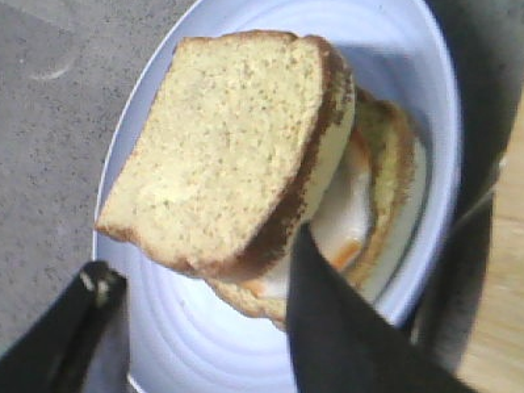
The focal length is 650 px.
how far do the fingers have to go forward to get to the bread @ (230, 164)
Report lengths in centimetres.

13.4 cm

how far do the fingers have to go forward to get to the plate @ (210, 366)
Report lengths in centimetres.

14.6 cm

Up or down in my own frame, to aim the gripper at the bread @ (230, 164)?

Down

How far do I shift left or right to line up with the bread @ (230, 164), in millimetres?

Right 12 mm

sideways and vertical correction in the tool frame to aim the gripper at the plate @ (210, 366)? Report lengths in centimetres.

Right 0.5 cm, down 13.9 cm

